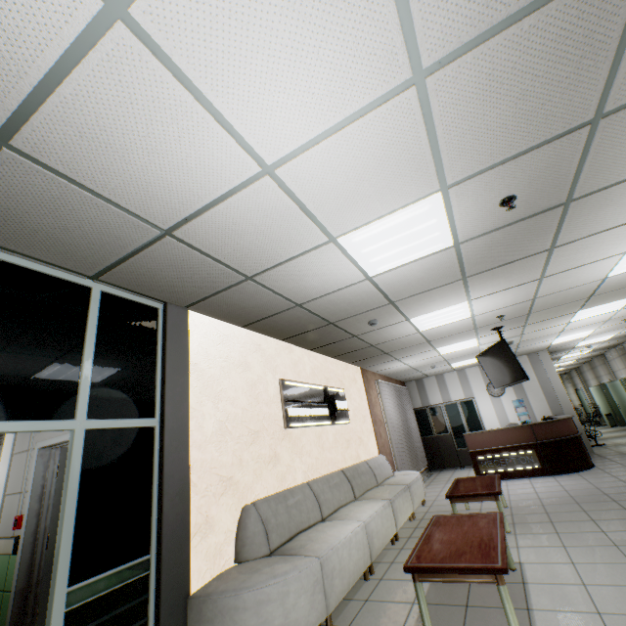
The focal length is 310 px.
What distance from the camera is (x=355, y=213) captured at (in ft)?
8.57

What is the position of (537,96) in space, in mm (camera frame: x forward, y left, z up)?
(1884, -1351, 1304)

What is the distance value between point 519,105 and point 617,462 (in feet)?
32.4

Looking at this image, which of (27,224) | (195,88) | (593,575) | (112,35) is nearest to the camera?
(112,35)

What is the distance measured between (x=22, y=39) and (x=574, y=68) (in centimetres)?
272

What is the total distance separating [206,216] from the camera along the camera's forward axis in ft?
7.78

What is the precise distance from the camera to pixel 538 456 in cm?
763

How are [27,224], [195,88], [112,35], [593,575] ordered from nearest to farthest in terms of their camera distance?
1. [112,35]
2. [195,88]
3. [27,224]
4. [593,575]

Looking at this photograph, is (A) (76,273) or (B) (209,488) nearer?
(A) (76,273)

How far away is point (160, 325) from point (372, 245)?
2.40m

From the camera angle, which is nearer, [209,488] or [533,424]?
[209,488]

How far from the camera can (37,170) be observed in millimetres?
1815

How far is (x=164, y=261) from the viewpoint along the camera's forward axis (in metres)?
2.80

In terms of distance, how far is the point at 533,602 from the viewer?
9.16 ft

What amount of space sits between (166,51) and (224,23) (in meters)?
0.29

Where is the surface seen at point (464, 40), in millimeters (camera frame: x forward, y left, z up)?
(1542, -744, 1342)

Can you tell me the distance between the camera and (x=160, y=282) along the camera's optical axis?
310cm

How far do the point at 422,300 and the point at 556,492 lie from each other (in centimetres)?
496

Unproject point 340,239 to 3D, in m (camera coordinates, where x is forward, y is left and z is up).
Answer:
(2.91, -0.26, 0.69)

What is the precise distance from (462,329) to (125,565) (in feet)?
20.9

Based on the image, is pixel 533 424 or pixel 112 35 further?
pixel 533 424

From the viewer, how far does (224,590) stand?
8.57 ft

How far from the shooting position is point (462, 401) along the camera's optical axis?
36.8 feet
